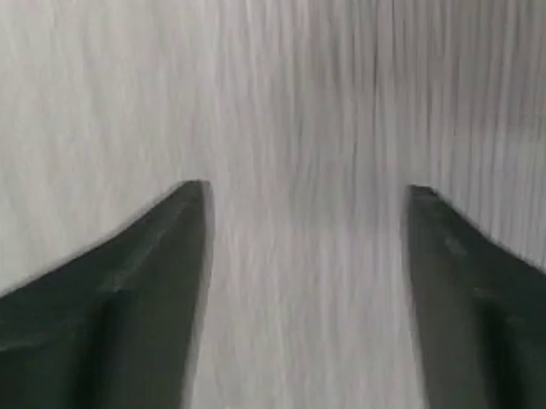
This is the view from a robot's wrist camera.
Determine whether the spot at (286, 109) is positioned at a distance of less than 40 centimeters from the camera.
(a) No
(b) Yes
(b) Yes
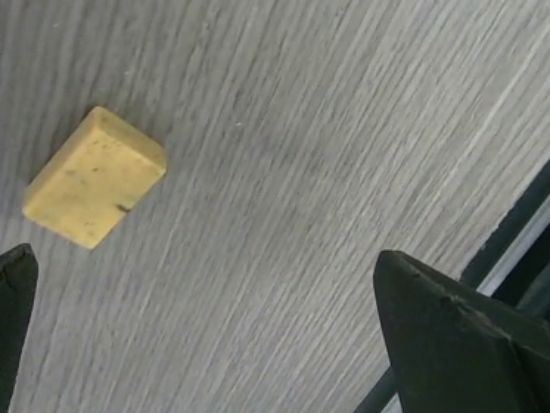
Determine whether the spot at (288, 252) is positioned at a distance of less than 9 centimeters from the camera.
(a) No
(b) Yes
(a) No
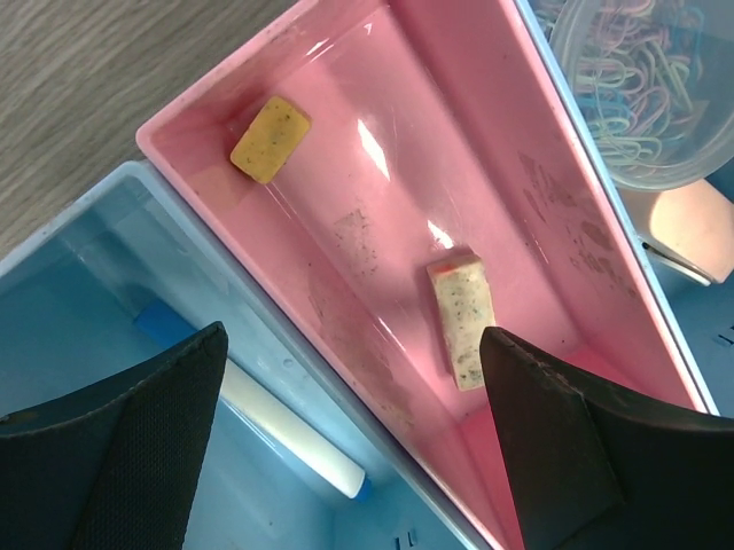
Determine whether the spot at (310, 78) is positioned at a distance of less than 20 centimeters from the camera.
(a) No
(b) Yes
(b) Yes
